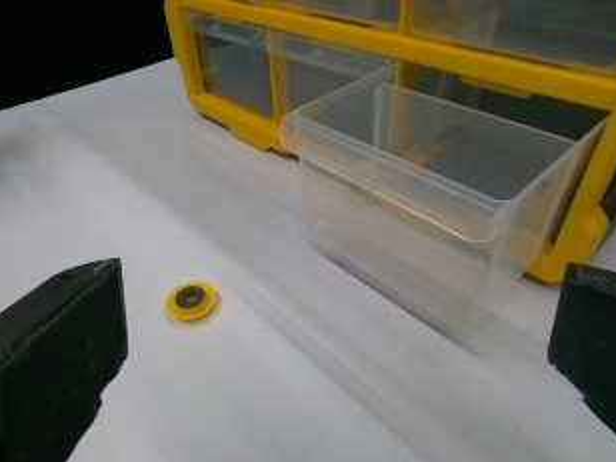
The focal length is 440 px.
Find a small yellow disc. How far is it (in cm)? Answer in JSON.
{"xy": [193, 299], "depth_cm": 26.4}
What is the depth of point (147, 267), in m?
0.291
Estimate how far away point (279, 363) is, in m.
0.228
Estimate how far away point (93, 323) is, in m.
0.077
